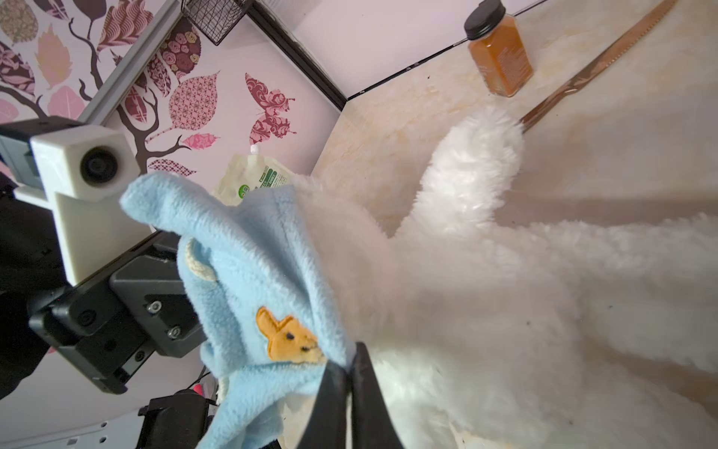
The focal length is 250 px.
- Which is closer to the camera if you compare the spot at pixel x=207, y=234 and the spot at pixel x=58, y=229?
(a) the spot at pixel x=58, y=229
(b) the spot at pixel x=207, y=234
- (b) the spot at pixel x=207, y=234
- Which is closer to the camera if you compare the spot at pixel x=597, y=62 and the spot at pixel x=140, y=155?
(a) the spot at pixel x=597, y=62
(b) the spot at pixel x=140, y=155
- (a) the spot at pixel x=597, y=62
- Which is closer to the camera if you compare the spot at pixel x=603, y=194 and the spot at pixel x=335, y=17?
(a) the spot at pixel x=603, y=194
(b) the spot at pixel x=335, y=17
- (a) the spot at pixel x=603, y=194
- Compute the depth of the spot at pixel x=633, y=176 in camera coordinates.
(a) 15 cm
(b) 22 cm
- (b) 22 cm
